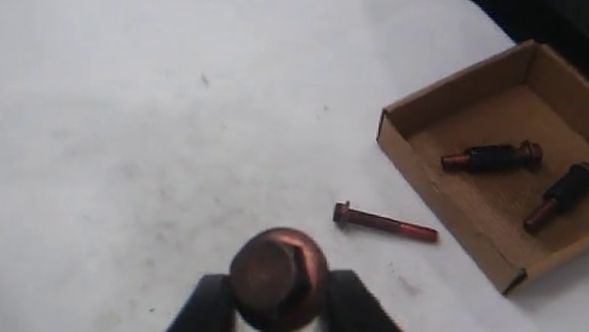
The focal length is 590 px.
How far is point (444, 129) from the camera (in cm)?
48.1
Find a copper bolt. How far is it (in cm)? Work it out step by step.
Position in the image: (345, 216)
Endpoints: (334, 212), (436, 230)
Apparent span = √((436 − 334)² + (230 − 212)²) = 104 px
Physical span ≈ 7.4 cm
Distance = focal length × physical span ÷ apparent span = 590 × 7.4 ÷ 104 = 42.0 cm
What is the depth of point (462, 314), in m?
0.395
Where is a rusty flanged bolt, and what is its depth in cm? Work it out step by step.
Position in the image: (278, 273)
Endpoints: (234, 292), (327, 269)
Apparent span = √((327 − 234)² + (292 − 269)²) = 96 px
Physical span ≈ 1.8 cm
Distance = focal length × physical span ÷ apparent span = 590 × 1.8 ÷ 96 = 11.1 cm
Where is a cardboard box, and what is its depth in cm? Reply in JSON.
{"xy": [525, 92], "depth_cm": 50.5}
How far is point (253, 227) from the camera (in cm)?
42.9
